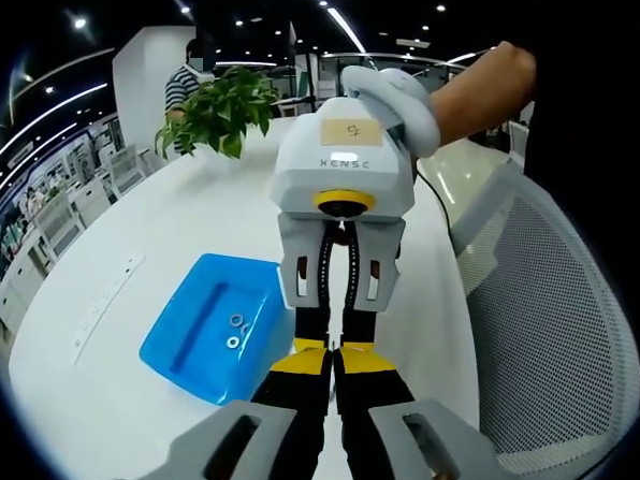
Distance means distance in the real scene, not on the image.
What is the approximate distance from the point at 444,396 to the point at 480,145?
5624 mm

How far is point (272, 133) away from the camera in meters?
1.142

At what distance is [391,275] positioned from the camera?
142mm

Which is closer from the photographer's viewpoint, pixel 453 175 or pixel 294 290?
pixel 294 290

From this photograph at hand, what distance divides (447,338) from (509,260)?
141mm

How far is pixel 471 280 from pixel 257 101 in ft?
2.186

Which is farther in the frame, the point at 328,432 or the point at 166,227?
the point at 166,227

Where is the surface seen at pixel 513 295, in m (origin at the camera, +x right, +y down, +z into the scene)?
(0.240, 0.068, 0.199)

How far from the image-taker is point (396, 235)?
0.465ft

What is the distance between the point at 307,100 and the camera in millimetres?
1712

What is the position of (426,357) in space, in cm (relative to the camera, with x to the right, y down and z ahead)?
(11.3, 12.5, 20.0)

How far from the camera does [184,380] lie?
17.2cm

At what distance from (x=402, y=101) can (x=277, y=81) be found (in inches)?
245.35

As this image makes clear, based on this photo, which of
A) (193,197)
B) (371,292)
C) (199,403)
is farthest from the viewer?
(193,197)

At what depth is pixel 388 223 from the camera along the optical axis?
0.141m

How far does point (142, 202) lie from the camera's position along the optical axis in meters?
0.608

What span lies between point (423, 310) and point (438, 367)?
0.077 m

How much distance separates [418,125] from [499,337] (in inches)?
10.54

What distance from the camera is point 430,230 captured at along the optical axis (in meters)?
0.369

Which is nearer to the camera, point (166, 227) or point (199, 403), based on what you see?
point (199, 403)

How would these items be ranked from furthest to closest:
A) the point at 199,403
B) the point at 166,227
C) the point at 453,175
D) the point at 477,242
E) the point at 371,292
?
the point at 453,175, the point at 166,227, the point at 477,242, the point at 199,403, the point at 371,292

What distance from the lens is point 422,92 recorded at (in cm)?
8.0

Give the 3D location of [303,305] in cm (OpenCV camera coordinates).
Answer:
(-1.1, 4.3, 14.6)
